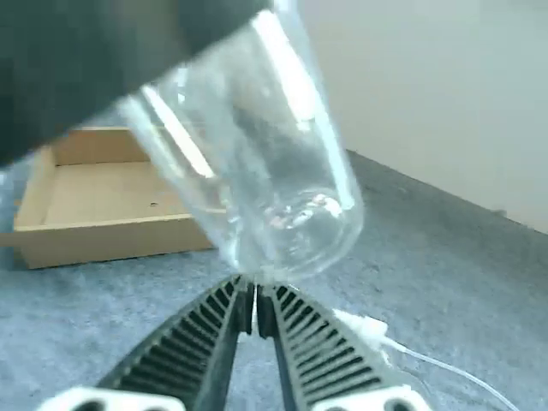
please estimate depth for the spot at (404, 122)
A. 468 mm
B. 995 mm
A. 468 mm
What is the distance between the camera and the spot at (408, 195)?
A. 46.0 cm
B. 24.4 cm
A. 46.0 cm
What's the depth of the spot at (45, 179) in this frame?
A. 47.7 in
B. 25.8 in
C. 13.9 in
C. 13.9 in
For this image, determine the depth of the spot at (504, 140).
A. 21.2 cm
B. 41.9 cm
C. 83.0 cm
B. 41.9 cm
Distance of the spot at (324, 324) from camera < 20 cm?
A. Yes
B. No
A. Yes
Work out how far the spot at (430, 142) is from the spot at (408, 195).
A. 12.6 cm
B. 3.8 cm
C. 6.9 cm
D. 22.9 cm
C. 6.9 cm
